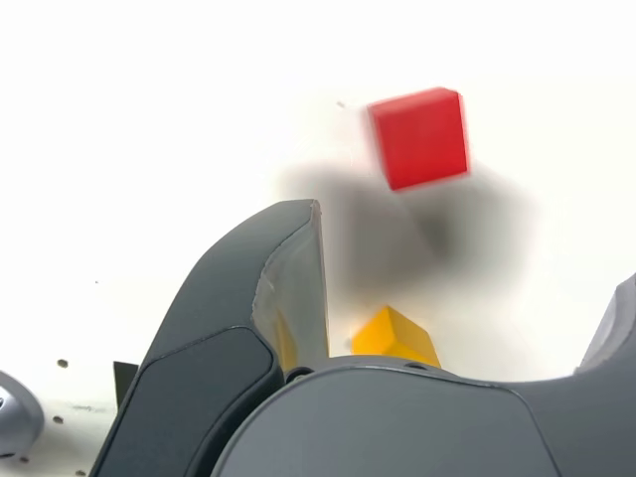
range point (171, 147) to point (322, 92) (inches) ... 3.7
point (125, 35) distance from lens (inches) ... 8.1
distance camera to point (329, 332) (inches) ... 11.1
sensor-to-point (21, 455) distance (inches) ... 13.9
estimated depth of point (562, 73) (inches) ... 8.1
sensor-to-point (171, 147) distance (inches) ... 9.0
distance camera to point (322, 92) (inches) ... 8.4
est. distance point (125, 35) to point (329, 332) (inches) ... 8.7
